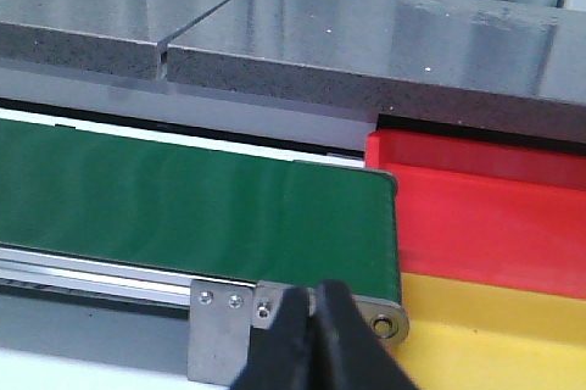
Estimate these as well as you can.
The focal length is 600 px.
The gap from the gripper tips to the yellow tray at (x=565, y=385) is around 30 centimeters.
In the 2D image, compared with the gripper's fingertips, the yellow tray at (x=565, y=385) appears lower.
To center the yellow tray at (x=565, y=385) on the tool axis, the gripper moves 15 centimeters right and 18 centimeters down.
